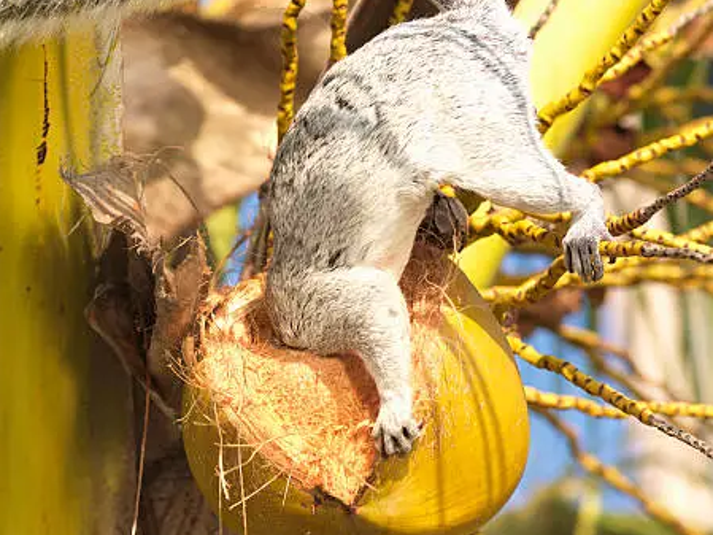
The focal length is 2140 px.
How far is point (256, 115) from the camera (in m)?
1.593
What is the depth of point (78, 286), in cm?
132.2
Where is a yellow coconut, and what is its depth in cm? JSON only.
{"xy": [326, 421], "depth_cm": 112.8}
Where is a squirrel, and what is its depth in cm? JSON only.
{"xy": [346, 115], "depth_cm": 112.8}
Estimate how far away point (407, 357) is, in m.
1.111
